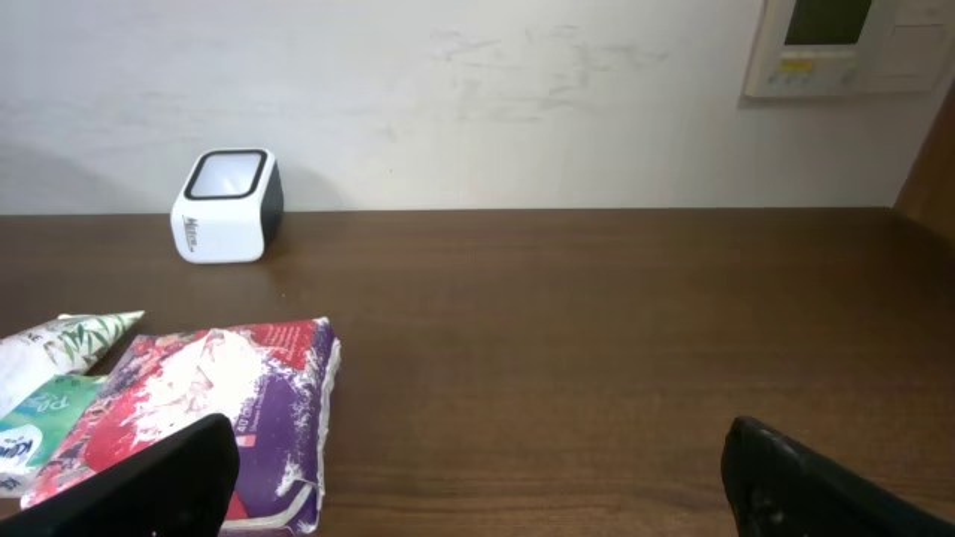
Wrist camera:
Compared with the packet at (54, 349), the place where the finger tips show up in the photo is lower.
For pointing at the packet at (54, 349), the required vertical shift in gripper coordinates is down.
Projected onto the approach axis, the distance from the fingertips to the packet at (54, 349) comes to 19 centimetres.
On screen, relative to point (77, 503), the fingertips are higher.
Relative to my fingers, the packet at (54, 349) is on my left.
